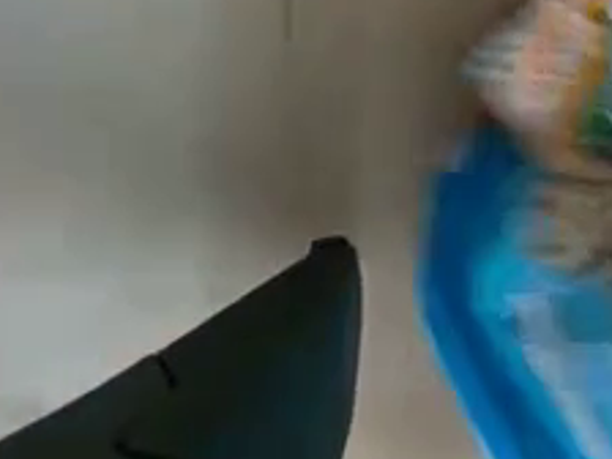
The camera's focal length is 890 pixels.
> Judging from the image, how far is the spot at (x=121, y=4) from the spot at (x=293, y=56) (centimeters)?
Roughly 1.9 centimeters in a straight line.
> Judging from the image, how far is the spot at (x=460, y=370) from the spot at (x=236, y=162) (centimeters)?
Roughly 3.6 centimeters in a straight line.
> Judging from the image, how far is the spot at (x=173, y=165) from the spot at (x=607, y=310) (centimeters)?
Roughly 5.2 centimeters in a straight line.
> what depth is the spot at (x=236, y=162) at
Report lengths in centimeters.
10.8 centimeters from the camera.
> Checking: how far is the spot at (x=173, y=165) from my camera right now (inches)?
Maybe 4.2 inches.
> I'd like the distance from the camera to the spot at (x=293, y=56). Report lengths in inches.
4.0 inches.
